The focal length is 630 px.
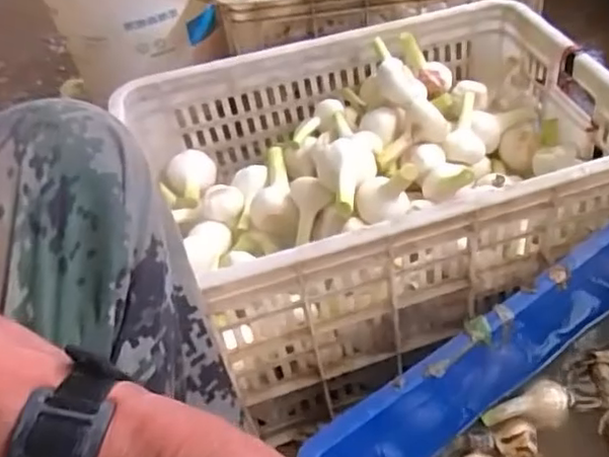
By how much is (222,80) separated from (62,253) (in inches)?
17.81

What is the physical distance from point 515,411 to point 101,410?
16.19 inches

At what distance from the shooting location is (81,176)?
15.28 inches

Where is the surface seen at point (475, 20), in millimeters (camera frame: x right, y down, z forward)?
(228, -275, 805)

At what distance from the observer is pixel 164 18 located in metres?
1.063

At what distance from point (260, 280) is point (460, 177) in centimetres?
23.7

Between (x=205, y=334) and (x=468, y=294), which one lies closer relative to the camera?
(x=205, y=334)

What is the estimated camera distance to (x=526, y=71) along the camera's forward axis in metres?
0.808

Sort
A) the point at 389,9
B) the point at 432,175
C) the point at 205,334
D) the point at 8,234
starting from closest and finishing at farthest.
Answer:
the point at 8,234
the point at 205,334
the point at 432,175
the point at 389,9

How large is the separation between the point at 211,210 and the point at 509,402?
0.386 m

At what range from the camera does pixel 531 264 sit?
0.623 meters

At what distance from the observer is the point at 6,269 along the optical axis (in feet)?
1.224

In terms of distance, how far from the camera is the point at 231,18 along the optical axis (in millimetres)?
961

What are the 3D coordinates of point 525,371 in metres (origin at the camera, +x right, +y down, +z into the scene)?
(0.216, 0.139, 0.603)

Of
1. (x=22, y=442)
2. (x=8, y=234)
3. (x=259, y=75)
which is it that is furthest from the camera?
(x=259, y=75)

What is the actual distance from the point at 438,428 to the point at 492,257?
18.1 cm

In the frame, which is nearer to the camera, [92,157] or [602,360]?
[92,157]

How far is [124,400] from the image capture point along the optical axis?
11.91 inches

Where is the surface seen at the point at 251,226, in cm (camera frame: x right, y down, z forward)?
(-5.7, -0.3, 74.0)

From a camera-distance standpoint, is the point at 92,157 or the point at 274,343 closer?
the point at 92,157

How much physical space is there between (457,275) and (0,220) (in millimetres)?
397

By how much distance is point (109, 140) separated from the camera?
400mm

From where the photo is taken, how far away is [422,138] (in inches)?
27.73
